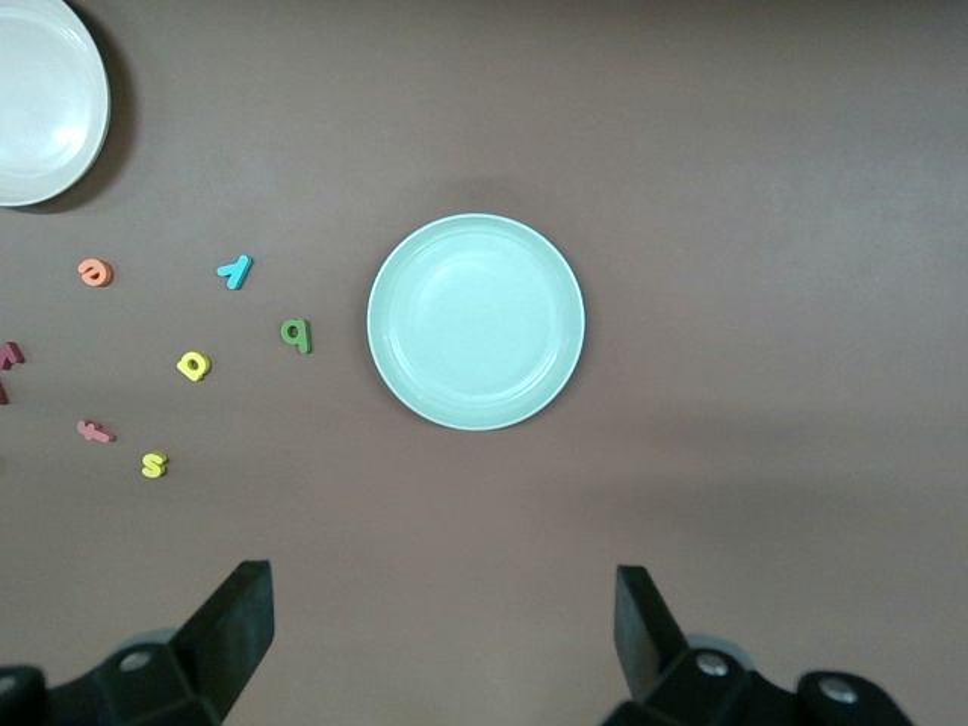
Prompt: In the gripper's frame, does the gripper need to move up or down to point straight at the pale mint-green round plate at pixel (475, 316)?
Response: up

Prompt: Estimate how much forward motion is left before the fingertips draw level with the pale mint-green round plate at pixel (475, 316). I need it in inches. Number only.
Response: 15.8

